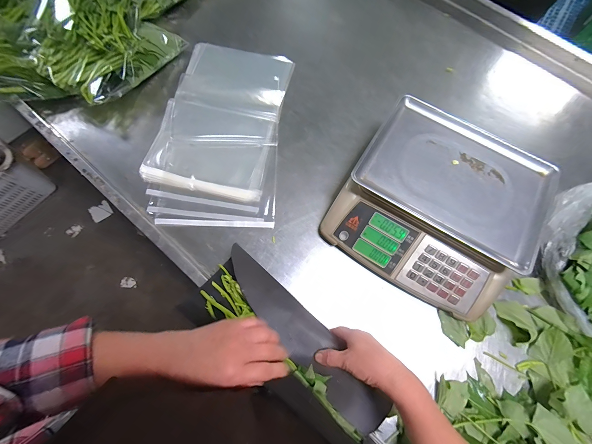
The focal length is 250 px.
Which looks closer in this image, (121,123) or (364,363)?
(364,363)

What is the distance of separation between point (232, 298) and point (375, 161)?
0.363 meters

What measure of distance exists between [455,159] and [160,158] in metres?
0.628

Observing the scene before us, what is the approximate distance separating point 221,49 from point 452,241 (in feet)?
2.438

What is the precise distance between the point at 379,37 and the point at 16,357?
1.006 meters

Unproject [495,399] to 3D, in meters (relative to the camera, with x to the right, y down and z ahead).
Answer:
(0.355, 0.315, 0.452)

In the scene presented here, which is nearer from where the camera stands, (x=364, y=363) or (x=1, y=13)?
(x=364, y=363)

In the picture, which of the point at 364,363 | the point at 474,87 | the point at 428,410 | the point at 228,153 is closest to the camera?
the point at 428,410

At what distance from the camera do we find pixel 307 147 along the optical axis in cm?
61.3

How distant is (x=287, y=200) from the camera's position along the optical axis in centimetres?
57.0

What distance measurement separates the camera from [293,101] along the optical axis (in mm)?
648

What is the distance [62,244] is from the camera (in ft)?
4.057

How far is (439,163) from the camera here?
49.9cm

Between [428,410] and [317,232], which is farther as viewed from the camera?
[317,232]

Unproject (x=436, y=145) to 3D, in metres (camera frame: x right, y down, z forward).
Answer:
(0.281, -0.154, 0.510)

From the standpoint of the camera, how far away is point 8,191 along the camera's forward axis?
1.105 m

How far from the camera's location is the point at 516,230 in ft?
1.480

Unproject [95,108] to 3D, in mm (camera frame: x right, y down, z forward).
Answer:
(-505, -286, 640)

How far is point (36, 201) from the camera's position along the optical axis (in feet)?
4.025

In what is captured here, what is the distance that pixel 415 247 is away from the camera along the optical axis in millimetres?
482

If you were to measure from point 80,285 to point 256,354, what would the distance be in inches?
51.95

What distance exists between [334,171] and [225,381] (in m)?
0.465

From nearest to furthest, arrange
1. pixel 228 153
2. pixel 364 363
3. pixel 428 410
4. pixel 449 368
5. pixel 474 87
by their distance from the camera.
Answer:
pixel 428 410 → pixel 364 363 → pixel 449 368 → pixel 228 153 → pixel 474 87
